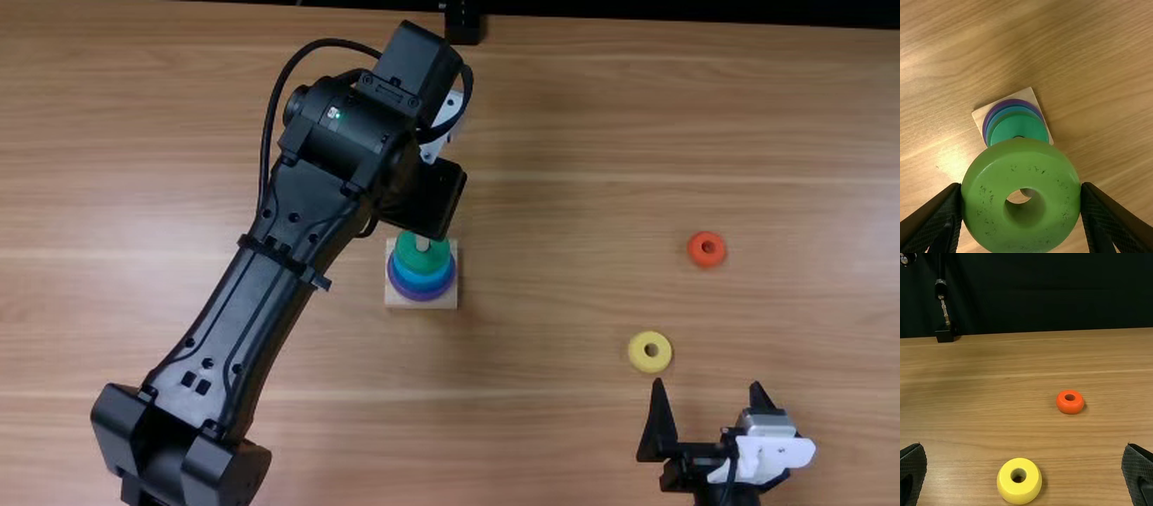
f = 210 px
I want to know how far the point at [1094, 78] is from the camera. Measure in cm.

29.3 centimetres

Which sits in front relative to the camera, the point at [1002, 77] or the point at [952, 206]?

the point at [952, 206]

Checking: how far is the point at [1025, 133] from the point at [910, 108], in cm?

17.2 centimetres

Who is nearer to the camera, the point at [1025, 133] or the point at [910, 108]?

the point at [1025, 133]

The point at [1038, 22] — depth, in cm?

26.9 centimetres

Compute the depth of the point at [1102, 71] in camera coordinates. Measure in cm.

29.3 centimetres

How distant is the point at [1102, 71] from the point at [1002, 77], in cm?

14.0 centimetres

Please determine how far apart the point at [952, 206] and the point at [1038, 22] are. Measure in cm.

25.7 centimetres

